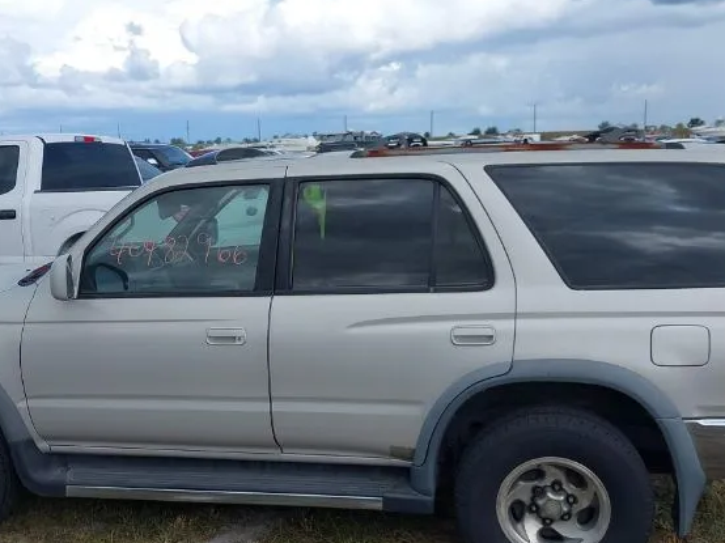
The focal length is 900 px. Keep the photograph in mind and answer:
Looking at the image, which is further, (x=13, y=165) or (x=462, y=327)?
(x=13, y=165)

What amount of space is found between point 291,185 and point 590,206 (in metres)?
1.24

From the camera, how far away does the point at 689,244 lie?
359cm

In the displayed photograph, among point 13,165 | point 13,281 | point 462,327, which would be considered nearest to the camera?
point 462,327

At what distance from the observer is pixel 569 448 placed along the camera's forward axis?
350 centimetres

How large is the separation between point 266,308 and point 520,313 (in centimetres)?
102

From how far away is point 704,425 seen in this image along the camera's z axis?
11.4ft

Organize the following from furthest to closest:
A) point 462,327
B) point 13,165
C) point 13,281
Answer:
point 13,165
point 13,281
point 462,327

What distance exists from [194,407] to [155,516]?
3.01 ft

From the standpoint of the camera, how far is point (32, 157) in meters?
8.60

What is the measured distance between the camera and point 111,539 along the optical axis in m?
4.12

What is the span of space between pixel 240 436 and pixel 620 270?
5.56ft

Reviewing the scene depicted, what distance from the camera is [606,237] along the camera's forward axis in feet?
12.0

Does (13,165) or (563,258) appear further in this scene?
(13,165)

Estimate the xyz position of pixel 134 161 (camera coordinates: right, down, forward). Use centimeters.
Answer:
(-233, -112, 916)

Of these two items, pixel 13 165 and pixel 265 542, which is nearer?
pixel 265 542

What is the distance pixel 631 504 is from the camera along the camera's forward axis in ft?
11.5

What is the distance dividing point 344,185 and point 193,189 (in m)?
0.68

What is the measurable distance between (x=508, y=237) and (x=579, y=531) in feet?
3.99

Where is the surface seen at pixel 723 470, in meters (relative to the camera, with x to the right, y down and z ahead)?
(1.39, 0.77, 3.54)

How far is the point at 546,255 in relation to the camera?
362 centimetres

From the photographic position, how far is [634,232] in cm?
364

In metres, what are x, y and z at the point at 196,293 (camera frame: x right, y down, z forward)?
(-0.71, 0.09, 3.81)
